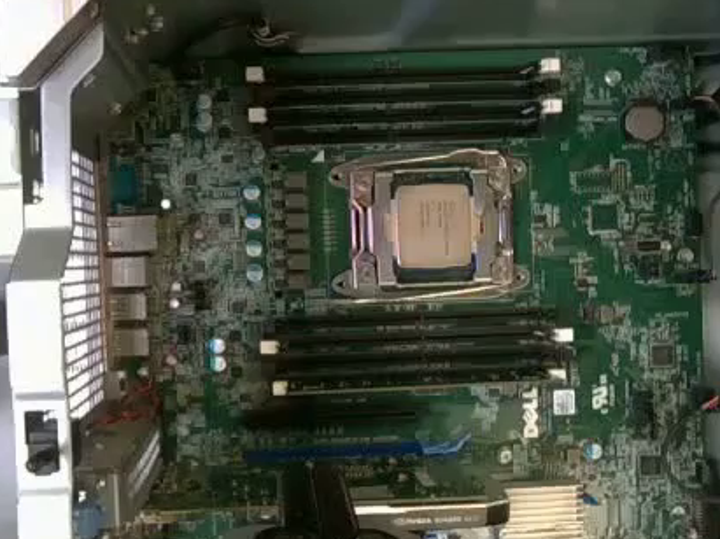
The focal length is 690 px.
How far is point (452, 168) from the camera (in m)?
0.350
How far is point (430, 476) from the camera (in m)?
0.316
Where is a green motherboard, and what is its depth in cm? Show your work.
Pixel: (247, 200)
Opposite edges: (149, 335), (701, 329)
Apparent size = sqrt((701 - 149)^2 + (335 - 329)^2) = 552 px
Actual size: about 28.6 cm
Depth = focal length * actual size / apparent size = 690 * 28.6 / 552 = 35.8 cm
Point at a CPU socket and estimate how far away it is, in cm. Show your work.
Pixel: (430, 216)
Opposite edges: (351, 226), (512, 222)
Apparent size = sqrt((512 - 351)^2 + (226 - 222)^2) = 161 px
Actual size: about 8.2 cm
Depth = focal length * actual size / apparent size = 690 * 8.2 / 161 = 35.1 cm
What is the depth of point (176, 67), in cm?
35.5
